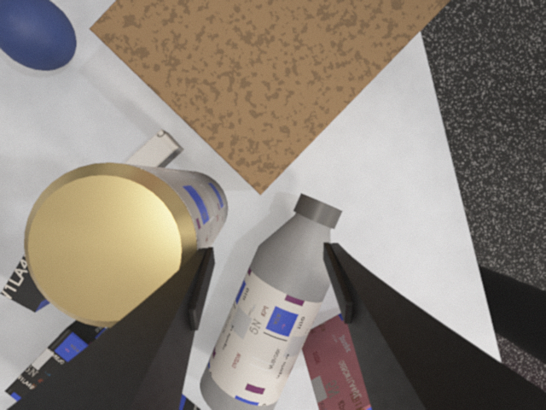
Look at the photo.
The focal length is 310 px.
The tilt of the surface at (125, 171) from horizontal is 45 deg.
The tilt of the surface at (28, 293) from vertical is 90 deg.
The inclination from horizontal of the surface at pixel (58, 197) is 0 deg.
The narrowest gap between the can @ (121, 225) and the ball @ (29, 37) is 9.3 centimeters.
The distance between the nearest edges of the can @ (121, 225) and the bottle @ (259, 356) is 2.7 centimeters.
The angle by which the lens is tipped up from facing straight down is 6 deg.
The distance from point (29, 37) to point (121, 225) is 15.8 centimeters.
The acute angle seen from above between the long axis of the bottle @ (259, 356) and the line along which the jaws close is 65 deg.
